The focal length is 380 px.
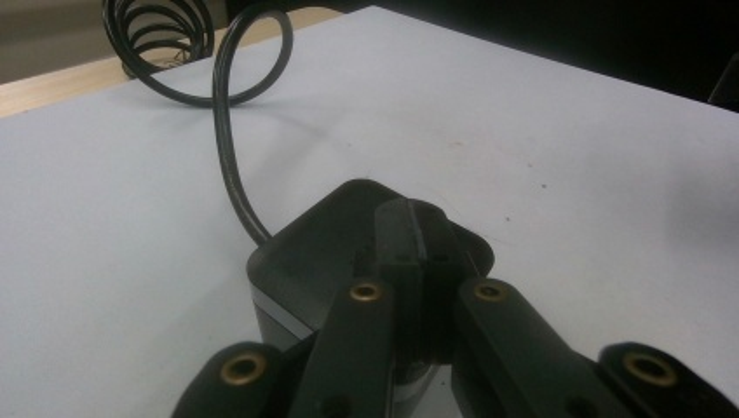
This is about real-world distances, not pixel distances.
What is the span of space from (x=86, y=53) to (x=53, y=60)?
0.096m

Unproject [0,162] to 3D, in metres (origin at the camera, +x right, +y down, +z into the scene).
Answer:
(-0.208, -0.026, 0.212)

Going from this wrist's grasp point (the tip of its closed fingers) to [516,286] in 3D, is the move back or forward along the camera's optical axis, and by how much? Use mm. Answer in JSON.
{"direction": "forward", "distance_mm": 68}

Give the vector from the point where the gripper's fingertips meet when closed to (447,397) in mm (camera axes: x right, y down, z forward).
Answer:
(19, 62, 25)

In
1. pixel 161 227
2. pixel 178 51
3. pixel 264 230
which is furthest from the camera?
pixel 178 51

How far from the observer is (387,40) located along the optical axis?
40.5 centimetres

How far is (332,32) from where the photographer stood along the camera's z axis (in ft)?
1.341

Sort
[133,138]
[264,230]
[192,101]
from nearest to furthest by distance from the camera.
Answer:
[264,230] → [133,138] → [192,101]

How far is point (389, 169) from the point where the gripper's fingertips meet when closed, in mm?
131

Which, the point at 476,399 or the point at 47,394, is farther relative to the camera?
the point at 47,394

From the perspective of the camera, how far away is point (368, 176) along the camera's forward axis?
23.4 centimetres

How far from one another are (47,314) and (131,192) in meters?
0.074

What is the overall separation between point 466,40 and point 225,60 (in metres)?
0.333

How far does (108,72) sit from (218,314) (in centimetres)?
30.3

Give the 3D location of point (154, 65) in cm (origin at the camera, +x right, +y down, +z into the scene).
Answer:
(-18.2, -12.2, 31.7)

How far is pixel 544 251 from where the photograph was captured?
0.201 meters

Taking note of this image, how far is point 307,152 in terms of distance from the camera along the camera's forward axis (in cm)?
24.6

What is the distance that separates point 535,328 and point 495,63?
0.382 meters

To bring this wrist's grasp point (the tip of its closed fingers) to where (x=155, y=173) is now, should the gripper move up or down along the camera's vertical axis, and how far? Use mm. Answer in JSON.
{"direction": "up", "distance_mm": 28}

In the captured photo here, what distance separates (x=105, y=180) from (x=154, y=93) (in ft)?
0.336

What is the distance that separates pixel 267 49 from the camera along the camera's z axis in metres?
0.361

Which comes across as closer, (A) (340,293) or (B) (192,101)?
(A) (340,293)

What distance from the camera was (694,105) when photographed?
0.358 meters

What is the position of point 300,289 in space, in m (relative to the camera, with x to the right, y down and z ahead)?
(-0.019, 0.022, 0.103)

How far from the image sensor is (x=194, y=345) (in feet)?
0.482

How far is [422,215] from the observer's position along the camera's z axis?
10.1 cm

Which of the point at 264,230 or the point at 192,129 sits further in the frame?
the point at 192,129
